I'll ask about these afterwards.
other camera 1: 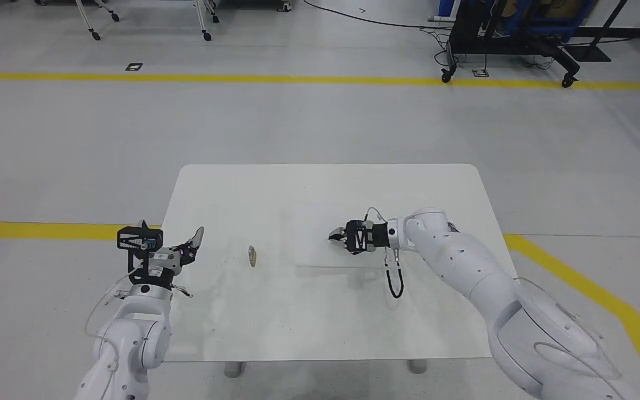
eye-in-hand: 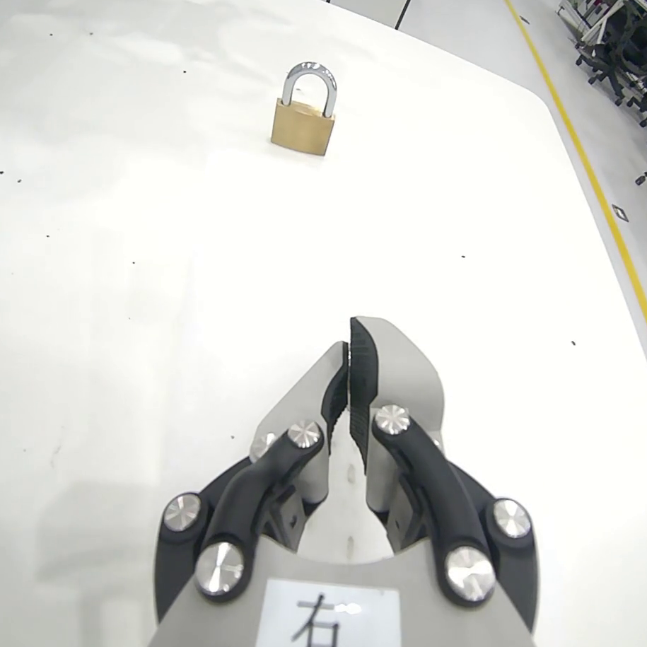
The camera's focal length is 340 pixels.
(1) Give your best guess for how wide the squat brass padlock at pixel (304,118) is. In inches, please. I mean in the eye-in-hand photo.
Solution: 1.7 inches
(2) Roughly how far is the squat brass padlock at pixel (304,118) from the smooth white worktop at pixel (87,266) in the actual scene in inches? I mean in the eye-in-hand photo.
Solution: 7.3 inches
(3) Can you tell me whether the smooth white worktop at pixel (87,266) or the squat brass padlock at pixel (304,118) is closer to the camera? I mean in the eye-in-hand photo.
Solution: the smooth white worktop
